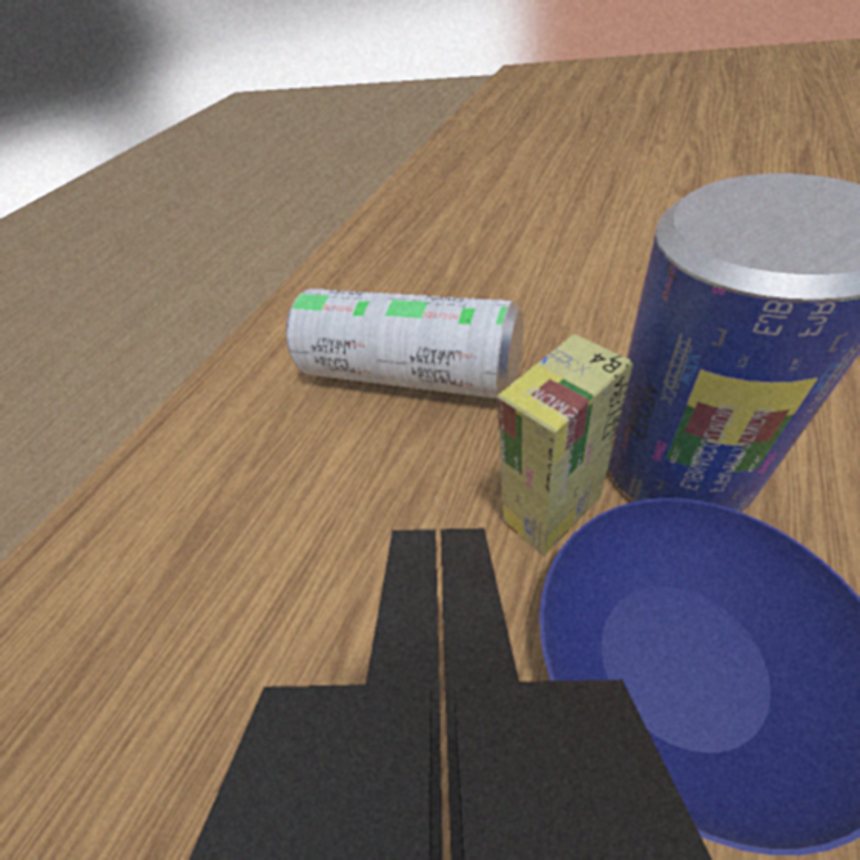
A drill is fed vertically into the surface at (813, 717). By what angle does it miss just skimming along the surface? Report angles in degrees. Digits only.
47
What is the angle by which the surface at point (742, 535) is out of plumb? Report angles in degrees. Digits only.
27
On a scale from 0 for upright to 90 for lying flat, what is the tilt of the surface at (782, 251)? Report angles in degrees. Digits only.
90
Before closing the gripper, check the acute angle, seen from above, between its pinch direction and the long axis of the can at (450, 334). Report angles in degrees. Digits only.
19
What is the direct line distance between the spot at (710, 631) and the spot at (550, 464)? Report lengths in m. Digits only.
0.09
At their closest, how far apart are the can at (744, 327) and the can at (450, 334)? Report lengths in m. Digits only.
0.06
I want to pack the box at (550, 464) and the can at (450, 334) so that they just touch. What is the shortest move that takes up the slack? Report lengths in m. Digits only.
0.05
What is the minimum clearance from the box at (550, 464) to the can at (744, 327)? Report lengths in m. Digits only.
0.01
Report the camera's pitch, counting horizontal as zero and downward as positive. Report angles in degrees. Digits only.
49
